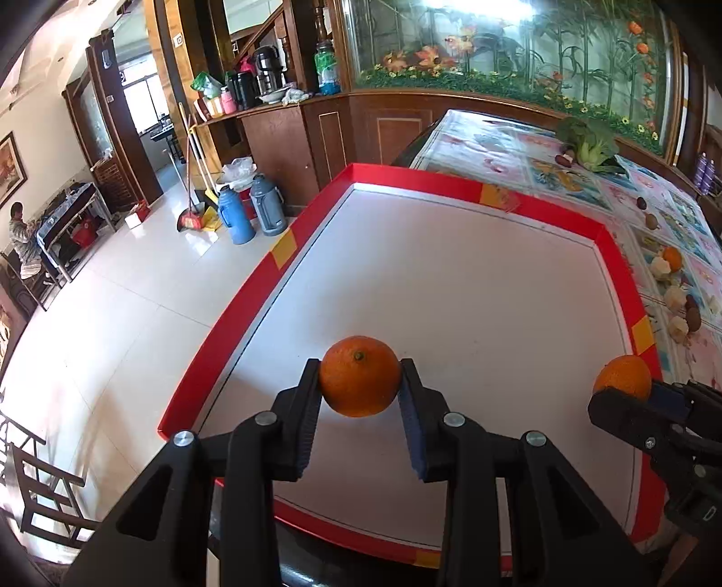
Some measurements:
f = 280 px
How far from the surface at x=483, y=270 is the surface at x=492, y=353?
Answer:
about 0.066 metres
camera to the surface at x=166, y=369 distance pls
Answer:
about 1.005 metres
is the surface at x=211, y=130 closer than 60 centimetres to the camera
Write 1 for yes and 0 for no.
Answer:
0
